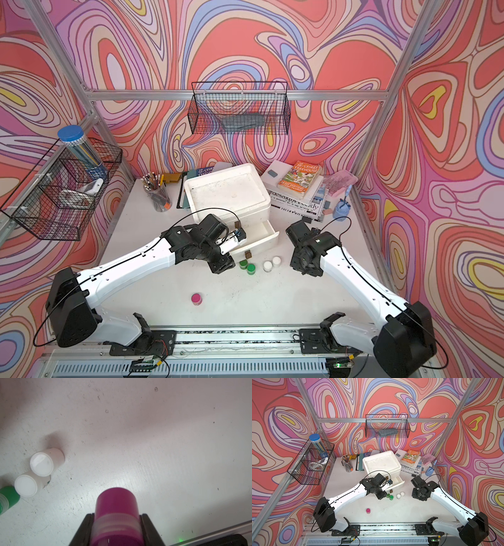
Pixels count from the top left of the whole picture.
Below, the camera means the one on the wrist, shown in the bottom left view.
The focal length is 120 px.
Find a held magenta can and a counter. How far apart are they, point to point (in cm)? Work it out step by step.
Held magenta can: pixel (116, 503), depth ≈ 8.3 cm
Counter: pixel (176, 438), depth ≈ 18.8 cm
Gap across the image ≈ 10.5 cm
Depth gap = 18.8 − 8.3 = 10.5 cm
Total distance = √(gap across the image² + depth gap²) = √(10.5² + 10.5²) = 14.8 cm
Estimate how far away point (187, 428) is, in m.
0.185
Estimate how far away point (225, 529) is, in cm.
21.8
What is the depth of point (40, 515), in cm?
21.3
